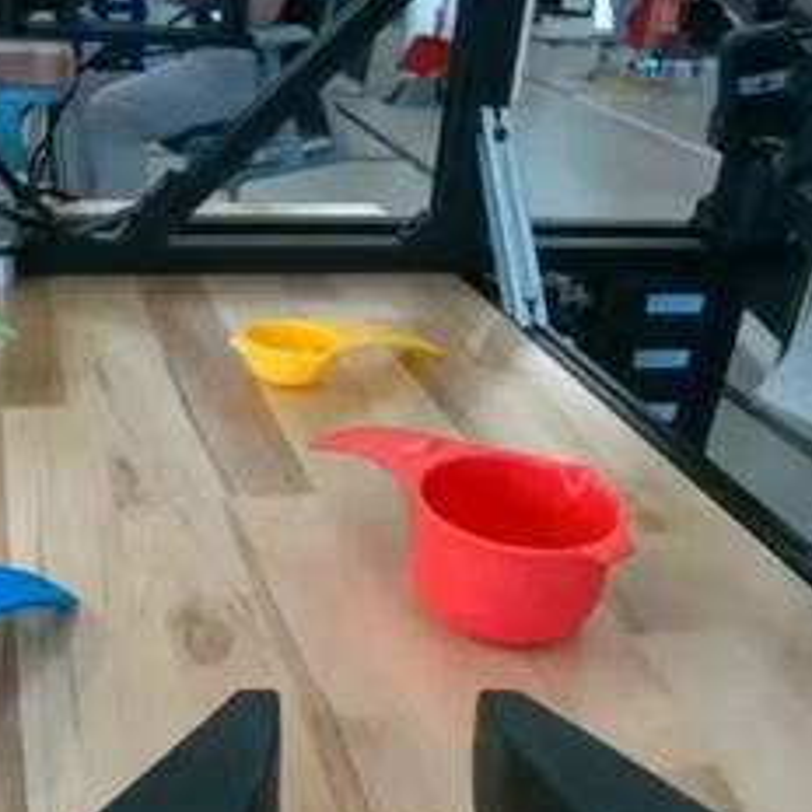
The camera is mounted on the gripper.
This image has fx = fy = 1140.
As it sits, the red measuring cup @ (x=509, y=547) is two inches tall.
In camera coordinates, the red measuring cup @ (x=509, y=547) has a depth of fifteen inches.
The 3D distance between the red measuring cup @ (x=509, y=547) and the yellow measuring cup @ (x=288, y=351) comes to ten inches.
